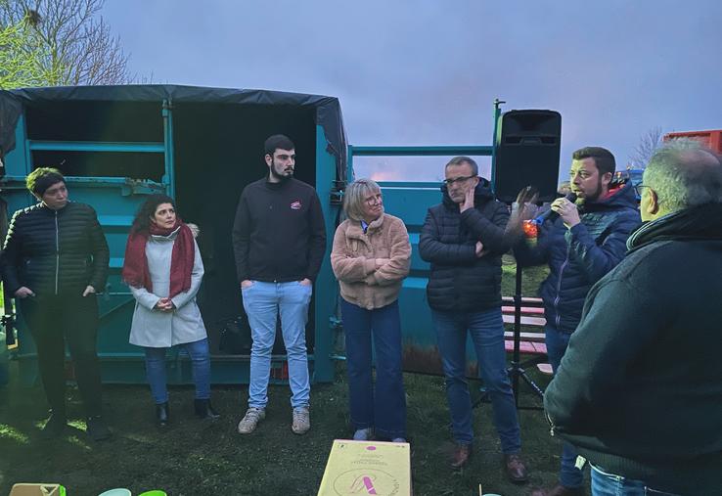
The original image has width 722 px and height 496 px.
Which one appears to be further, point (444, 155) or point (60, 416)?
point (444, 155)

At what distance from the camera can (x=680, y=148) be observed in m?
1.32

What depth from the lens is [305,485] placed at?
2801 mm

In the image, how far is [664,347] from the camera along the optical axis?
1172 mm

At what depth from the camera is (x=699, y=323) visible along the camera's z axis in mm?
1141

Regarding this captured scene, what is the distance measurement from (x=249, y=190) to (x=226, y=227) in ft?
9.11

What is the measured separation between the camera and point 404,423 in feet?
10.2

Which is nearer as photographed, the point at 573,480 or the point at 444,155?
the point at 573,480

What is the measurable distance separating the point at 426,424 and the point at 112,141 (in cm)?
409

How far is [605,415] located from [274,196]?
2664mm

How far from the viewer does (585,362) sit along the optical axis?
4.09 feet

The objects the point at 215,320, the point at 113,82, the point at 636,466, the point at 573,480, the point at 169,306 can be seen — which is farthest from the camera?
the point at 113,82

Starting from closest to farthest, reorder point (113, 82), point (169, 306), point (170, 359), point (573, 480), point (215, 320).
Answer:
point (573, 480)
point (169, 306)
point (170, 359)
point (215, 320)
point (113, 82)

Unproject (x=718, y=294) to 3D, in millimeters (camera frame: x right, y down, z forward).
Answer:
(867, 114, 1141)

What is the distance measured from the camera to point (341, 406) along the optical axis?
3816 mm

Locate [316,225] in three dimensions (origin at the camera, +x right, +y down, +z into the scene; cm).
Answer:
(-33, -17, 351)

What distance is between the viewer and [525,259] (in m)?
2.82

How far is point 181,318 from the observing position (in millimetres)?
3441

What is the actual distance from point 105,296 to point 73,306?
61 centimetres

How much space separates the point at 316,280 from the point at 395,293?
1.15 metres

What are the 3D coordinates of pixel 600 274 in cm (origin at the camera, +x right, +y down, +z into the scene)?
(115, 13, 225)

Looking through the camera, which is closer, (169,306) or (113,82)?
(169,306)

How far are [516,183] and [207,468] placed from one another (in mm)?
2887
